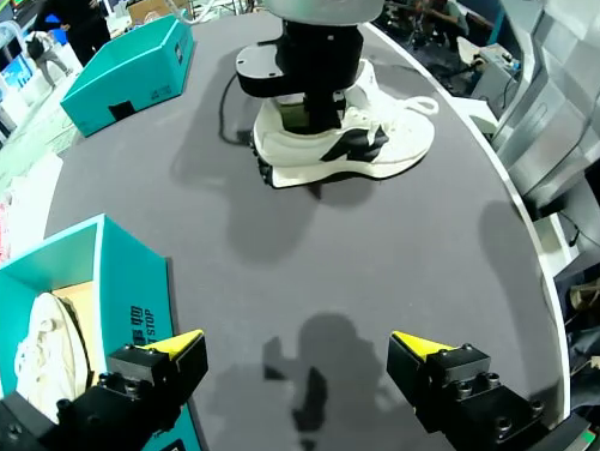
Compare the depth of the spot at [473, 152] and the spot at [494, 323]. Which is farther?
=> the spot at [473, 152]
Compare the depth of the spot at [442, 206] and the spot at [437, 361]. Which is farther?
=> the spot at [442, 206]
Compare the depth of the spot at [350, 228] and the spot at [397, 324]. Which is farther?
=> the spot at [350, 228]
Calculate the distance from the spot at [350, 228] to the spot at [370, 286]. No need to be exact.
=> about 0.08 m
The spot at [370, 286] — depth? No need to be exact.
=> about 0.30 m
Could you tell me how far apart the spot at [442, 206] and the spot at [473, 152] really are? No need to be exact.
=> about 0.19 m
